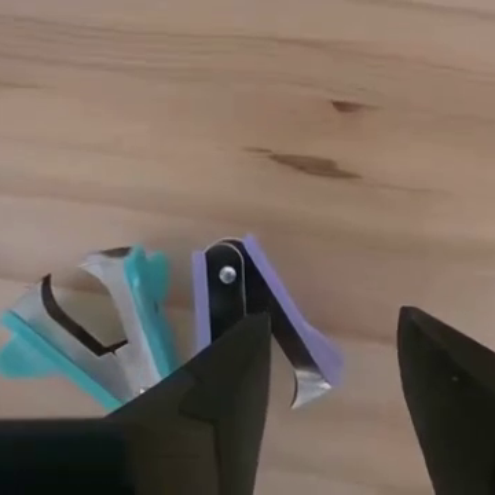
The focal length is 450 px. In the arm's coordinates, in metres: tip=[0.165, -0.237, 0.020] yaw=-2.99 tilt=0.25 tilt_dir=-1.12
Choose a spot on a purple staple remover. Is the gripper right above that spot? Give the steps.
Purple staple remover: pixel (239, 289)
Going straight down, the gripper lands at: (337, 297)
Error right in the image: about -0.029 m
Error up in the image: about 0.004 m
Image right, in the arm's axes = (cos(yaw), sin(yaw)) = (cos(-2.99), sin(-2.99)) = (-0.989, -0.151)
Image up, in the arm's axes = (-sin(yaw), cos(yaw)) = (0.151, -0.989)
Move = error right * image right + error up * image up = -0.029 * (-0.989, -0.151) + 0.004 * (0.151, -0.989) = (0.029, 0.000) m
Goal = tip + move = (0.165, -0.237) + (0.029, 0.000) = (0.194, -0.237) m
Length of the move = sqrt(0.029^2 + 0.000^2) = 0.029 m
Lined up (within 0.02 m)? 0.029 >= 0.02, so no
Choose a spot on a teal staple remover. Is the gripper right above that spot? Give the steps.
Teal staple remover: pixel (114, 370)
Going straight down, the gripper lands at: (337, 297)
Error right in the image: about -0.067 m
Error up in the image: about -0.020 m
Image right, in the arm's axes = (cos(yaw), sin(yaw)) = (cos(-2.99), sin(-2.99)) = (-0.989, -0.151)
Image up, in the arm's axes = (-sin(yaw), cos(yaw)) = (0.151, -0.989)
Move = error right * image right + error up * image up = -0.067 * (-0.989, -0.151) + (-0.020) * (0.151, -0.989) = (0.063, 0.030) m
Goal = tip + move = (0.165, -0.237) + (0.063, 0.030) = (0.228, -0.207) m
Length of the move = sqrt(0.063^2 + 0.030^2) = 0.070 m
Lined up (within 0.02 m)? 0.070 >= 0.02, so no
